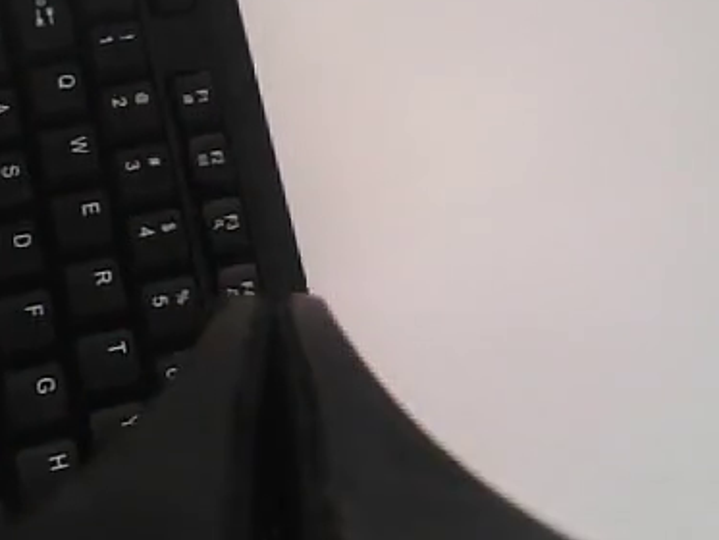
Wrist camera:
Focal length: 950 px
Along the gripper's pointing direction, would the keyboard @ column 4, row 186 lie beyond a 59 mm advance?
Yes
Left or right of the claw is the keyboard @ column 4, row 186? Reply in plain English.
Left, as far as I can tell.
